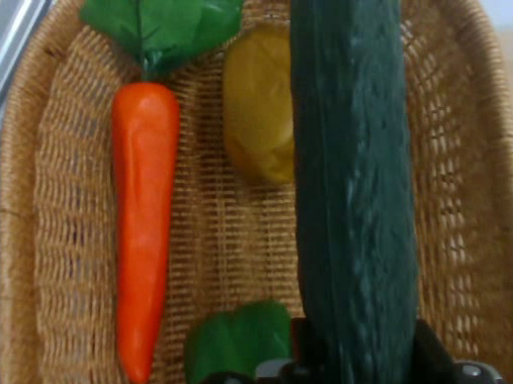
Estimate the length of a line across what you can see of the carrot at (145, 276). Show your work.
Physical span: about 17.3 cm
Endpoints: (145, 82), (145, 382)
Span in the image = 382 - 82 = 300 px
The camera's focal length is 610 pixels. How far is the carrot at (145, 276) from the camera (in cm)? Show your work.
Distance = focal length * physical span / span in the image = 610 * 17.3 / 300 = 35.2 cm
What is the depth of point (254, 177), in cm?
35.5
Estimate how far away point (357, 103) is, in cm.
14.7
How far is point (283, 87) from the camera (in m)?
0.33
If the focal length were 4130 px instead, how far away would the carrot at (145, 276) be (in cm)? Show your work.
Distance = focal length * physical span / span in the image = 4130 * 17.3 / 300 = 238.2 cm
